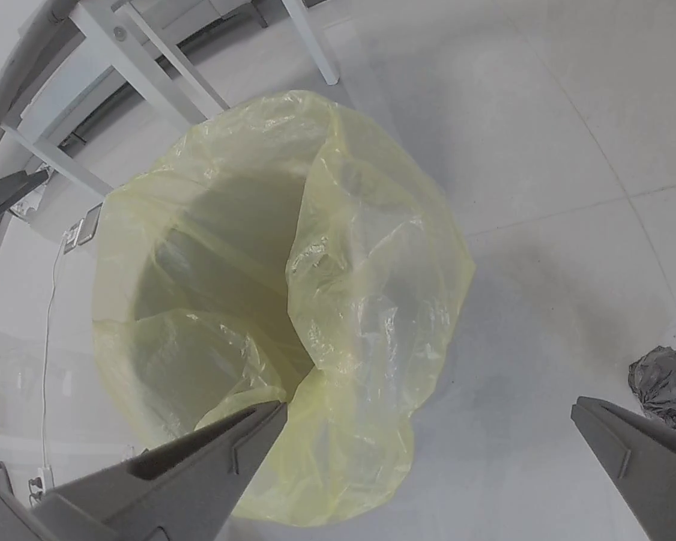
Operator: Which has more distance from the camera: the spot at [640, 428] or the spot at [522, 513]?
Robot: the spot at [522, 513]
Operator: Which lies at a shorter distance from the camera: the spot at [526, 63] or the spot at [490, 488]?
Robot: the spot at [490, 488]
Operator: Guess how far the spot at [272, 4] is from the lens. No need to be exact.
Robot: around 112 centimeters
